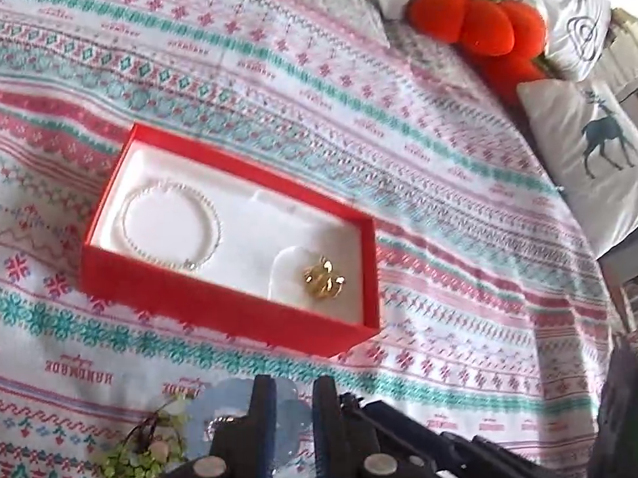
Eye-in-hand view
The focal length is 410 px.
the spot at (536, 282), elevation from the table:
0.6 inches.
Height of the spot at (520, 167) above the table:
2.4 inches.
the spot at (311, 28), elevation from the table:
0.8 inches.
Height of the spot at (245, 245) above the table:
0.9 inches.
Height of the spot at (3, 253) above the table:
0.0 inches.
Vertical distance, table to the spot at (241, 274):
0.9 inches.
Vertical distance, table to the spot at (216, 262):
0.9 inches.
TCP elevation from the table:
4.4 inches.
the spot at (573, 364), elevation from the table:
1.8 inches.
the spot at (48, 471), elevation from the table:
0.0 inches.
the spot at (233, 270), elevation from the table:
0.9 inches.
